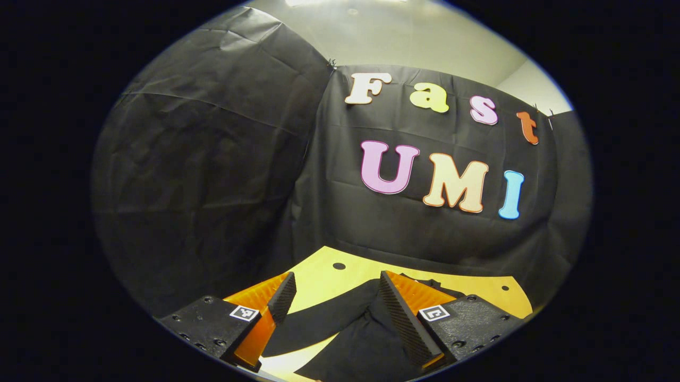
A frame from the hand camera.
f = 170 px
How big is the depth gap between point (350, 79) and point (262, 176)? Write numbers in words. nine inches
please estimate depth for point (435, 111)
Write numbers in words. twenty-eight inches
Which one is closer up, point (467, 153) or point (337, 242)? point (467, 153)
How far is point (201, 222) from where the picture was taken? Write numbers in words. seventeen inches
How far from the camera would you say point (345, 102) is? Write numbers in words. thirty-eight inches
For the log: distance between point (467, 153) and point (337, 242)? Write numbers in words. thirty-six inches
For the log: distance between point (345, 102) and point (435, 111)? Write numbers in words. twenty-three inches
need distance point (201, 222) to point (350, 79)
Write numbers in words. fifty inches
